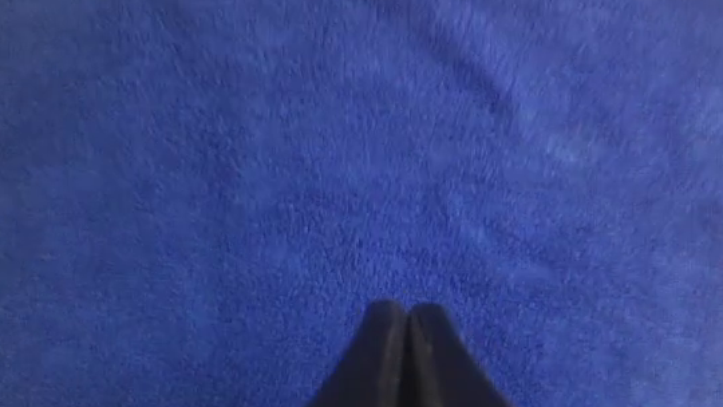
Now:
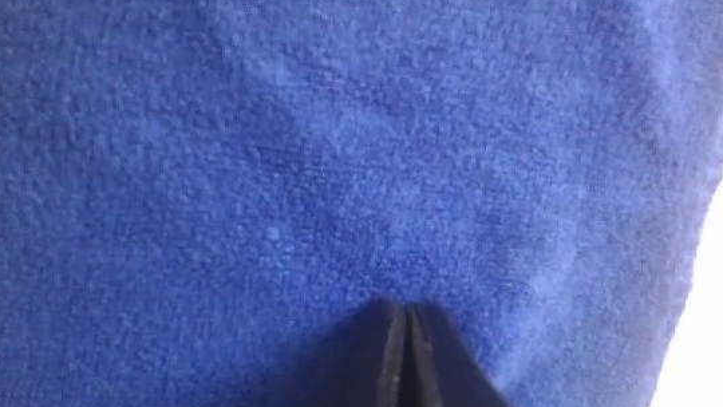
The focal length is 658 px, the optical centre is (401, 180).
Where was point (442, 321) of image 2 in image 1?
on the gripper
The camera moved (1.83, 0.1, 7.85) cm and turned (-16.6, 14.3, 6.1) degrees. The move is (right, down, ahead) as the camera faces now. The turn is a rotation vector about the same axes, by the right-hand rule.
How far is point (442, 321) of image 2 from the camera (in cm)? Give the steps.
Same point in image 1: it moves with the camera, so can't triangulate
Estimated depth ≈ 10.7 cm
